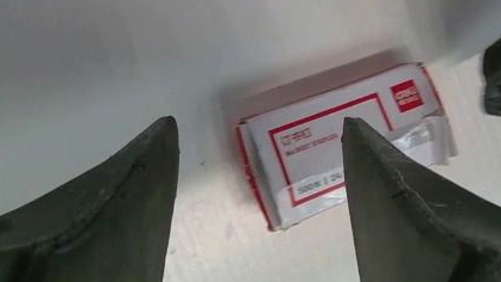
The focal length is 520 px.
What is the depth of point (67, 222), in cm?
7.5
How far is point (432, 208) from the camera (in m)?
0.08
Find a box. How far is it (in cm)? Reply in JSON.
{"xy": [289, 136], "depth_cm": 16.9}
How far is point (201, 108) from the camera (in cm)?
17.4
